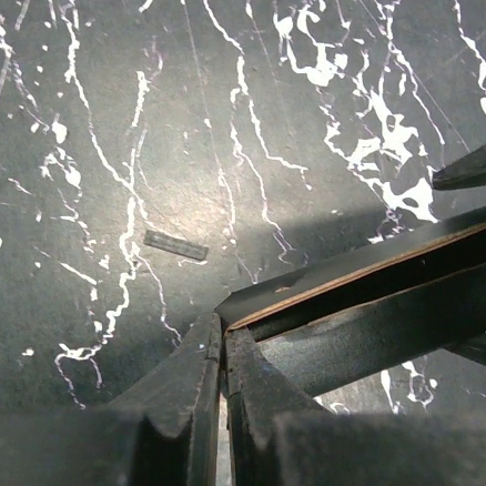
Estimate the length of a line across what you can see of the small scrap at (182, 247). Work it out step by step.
True span ≈ 3.0 cm
Endpoints: (144, 236), (206, 254)
Span in the image = √((206 − 144)² + (254 − 236)²) = 65 px
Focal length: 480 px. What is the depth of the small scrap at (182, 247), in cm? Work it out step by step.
Distance from the camera = focal length × true span ÷ span in the image = 480 × 3.0 ÷ 65 = 22.2 cm
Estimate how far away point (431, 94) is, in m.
0.256
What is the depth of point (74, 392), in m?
0.216
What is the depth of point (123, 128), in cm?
22.6
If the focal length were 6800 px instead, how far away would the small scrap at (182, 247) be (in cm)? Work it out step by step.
Distance from the camera = focal length × true span ÷ span in the image = 6800 × 3.0 ÷ 65 = 313.8 cm
